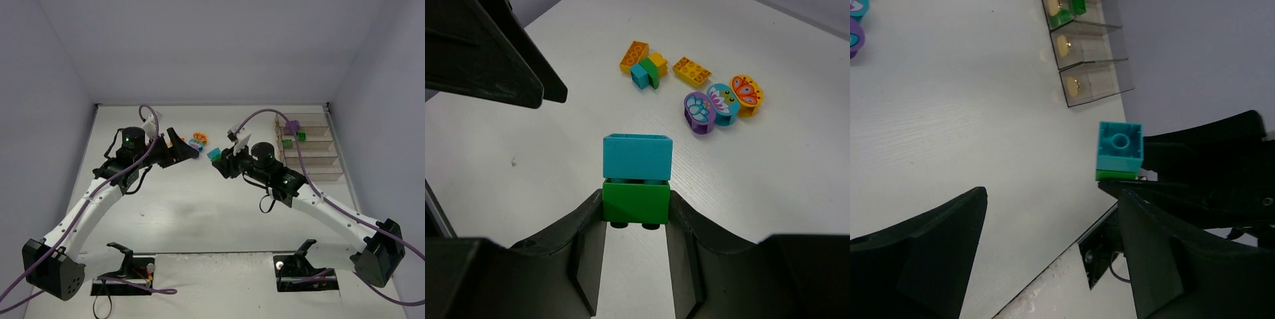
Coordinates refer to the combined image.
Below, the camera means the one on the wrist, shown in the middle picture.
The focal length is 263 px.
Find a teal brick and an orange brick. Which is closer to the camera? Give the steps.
Teal brick: pixel (637, 157), depth ≈ 12.0 cm
Orange brick: pixel (692, 71), depth ≈ 44.5 cm
Depths: 12.0 < 44.5
Closer: teal brick
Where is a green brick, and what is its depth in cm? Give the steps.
Pixel: (635, 201)
Edges: (602, 201), (668, 204)
Apparent size = √((668 − 602)² + (204 − 201)²) = 66 px
Physical size ≈ 3.1 cm
Depth = focal length × physical size ÷ apparent size = 263 × 3.1 ÷ 66 = 12.4 cm
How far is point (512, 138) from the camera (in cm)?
47.5
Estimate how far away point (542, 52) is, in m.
0.557
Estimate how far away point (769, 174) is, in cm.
37.4
